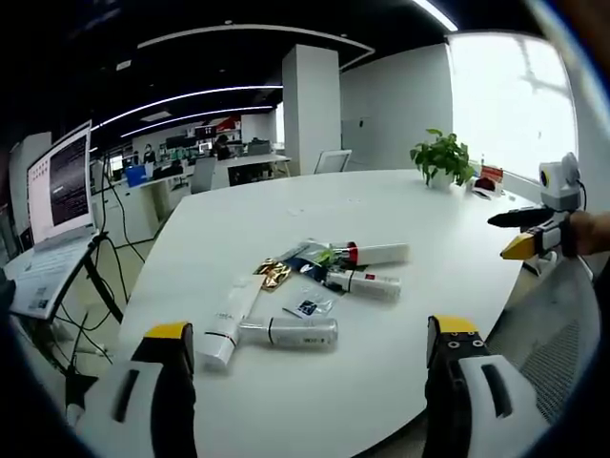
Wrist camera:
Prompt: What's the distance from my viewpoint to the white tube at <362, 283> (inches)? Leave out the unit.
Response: 11.8

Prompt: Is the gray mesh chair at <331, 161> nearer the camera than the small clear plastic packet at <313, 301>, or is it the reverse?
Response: small clear plastic packet

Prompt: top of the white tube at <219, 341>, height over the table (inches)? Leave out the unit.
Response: 1.2

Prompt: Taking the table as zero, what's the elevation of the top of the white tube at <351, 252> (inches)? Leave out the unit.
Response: 1.6

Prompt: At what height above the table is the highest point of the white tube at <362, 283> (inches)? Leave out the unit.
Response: 1.2

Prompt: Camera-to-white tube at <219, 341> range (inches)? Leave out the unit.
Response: 7.8

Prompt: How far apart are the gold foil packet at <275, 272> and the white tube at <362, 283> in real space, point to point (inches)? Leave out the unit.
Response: 6.2

